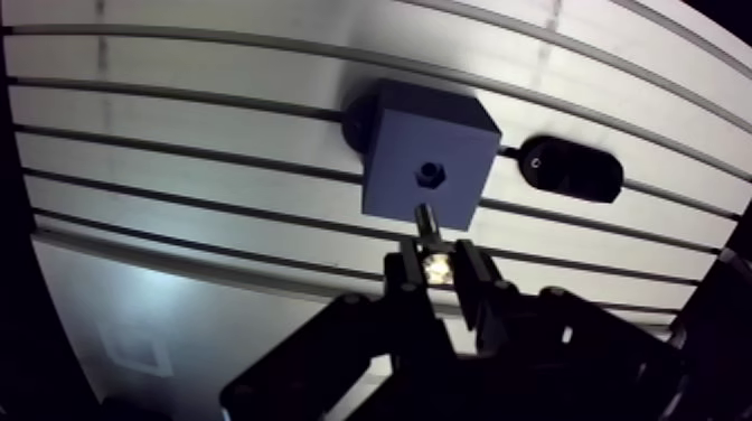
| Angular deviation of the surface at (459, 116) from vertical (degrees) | 1 degree |
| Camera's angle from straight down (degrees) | 33 degrees |
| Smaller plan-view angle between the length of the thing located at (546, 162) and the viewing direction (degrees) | 84 degrees |
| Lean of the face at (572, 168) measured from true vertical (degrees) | 64 degrees |
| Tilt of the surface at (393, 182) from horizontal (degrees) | 1 degree |
